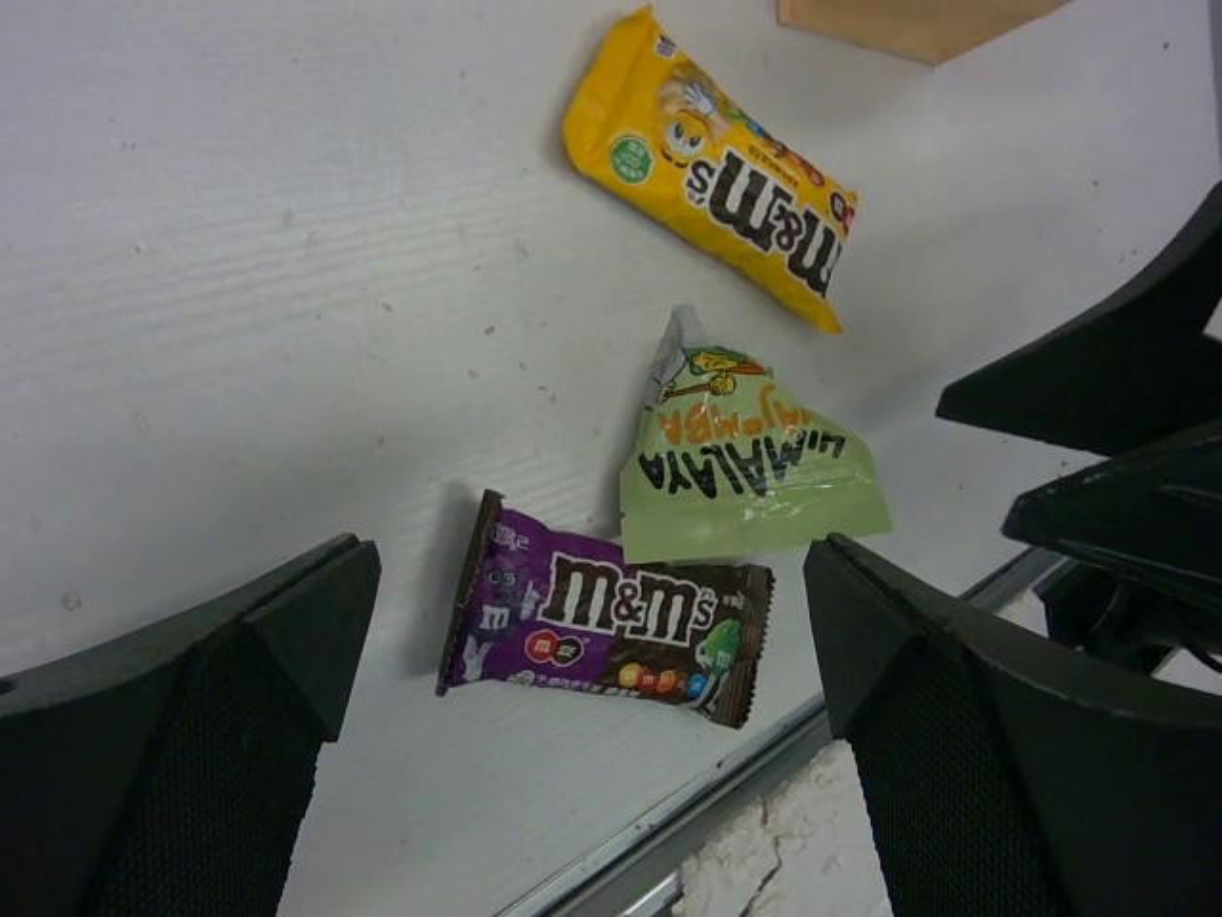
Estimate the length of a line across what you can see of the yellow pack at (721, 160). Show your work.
True size ≈ 12.0 cm
Endpoints: (586, 72), (845, 242)
Apparent size = sqrt((845 - 586)^2 + (242 - 72)^2) = 310 px
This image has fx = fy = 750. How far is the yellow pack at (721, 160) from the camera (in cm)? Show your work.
Depth = focal length * true size / apparent size = 750 * 12.0 / 310 = 29.0 cm
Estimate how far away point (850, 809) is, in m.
0.33
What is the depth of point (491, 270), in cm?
24.2
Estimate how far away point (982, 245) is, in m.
0.39
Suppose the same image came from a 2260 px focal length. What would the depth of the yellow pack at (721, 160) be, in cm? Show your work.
Depth = focal length * true size / apparent size = 2260 * 12.0 / 310 = 87.5 cm
